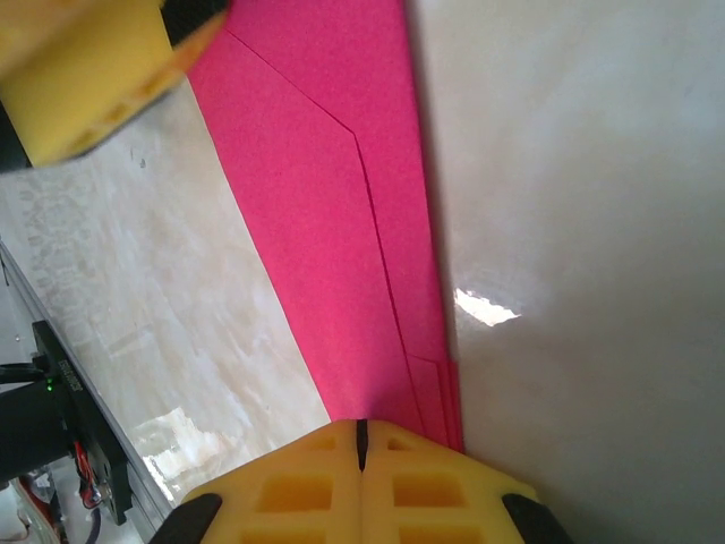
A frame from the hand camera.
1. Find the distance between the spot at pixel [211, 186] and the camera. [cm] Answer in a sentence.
From where the picture was taken, the spot at pixel [211, 186] is about 12.2 centimetres away.
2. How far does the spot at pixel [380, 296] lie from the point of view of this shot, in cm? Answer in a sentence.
In this image, the depth of the spot at pixel [380, 296] is roughly 8.2 centimetres.
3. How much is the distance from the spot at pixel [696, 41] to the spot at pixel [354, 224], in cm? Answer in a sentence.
A straight line from the spot at pixel [696, 41] to the spot at pixel [354, 224] would be 5.4 centimetres long.
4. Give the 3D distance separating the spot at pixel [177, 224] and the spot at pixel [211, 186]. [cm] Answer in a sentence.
Measured in 3D, the distance from the spot at pixel [177, 224] to the spot at pixel [211, 186] is 3.0 centimetres.
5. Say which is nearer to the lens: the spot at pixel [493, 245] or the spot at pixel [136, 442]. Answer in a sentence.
Between the spot at pixel [493, 245] and the spot at pixel [136, 442], the one that comes first in depth is the spot at pixel [493, 245].
